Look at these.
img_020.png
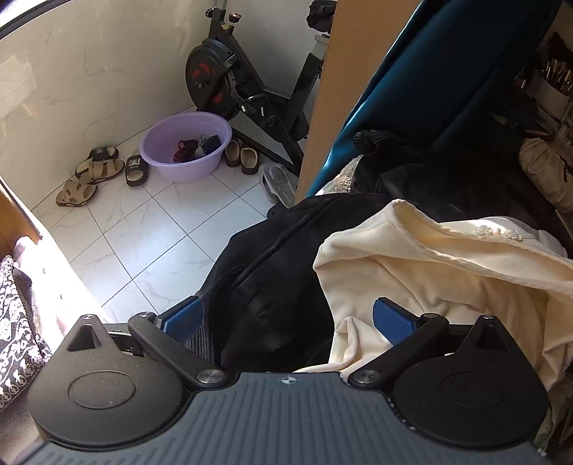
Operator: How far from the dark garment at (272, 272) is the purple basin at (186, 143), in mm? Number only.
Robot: 1230
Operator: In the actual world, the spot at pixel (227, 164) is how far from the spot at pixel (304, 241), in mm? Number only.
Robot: 1055
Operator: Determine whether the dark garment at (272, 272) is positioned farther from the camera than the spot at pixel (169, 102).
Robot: No.
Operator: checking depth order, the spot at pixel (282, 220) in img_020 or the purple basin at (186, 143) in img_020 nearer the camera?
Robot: spot at pixel (282, 220) in img_020
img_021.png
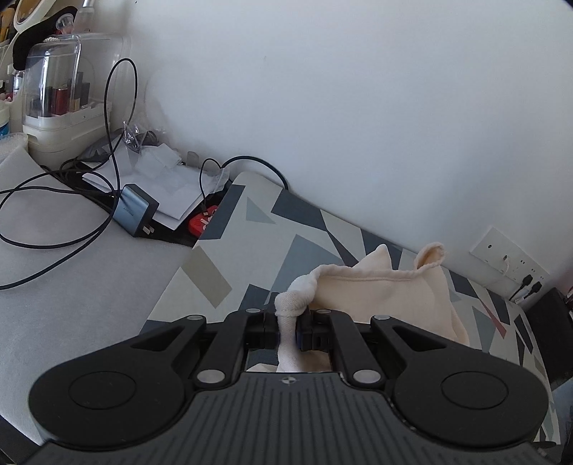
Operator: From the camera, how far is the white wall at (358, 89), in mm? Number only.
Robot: 407
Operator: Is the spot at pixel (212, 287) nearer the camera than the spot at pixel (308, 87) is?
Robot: Yes.
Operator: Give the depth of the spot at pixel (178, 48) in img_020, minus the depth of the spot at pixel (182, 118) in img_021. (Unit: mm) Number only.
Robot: 700
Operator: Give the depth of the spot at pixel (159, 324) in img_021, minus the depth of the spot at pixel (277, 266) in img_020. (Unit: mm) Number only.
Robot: -97
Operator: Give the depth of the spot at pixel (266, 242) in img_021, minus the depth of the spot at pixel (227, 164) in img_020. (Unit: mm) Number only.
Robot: -862
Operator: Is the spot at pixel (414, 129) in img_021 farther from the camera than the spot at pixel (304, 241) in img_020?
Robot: Yes.
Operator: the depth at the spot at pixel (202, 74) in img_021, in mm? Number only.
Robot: 416
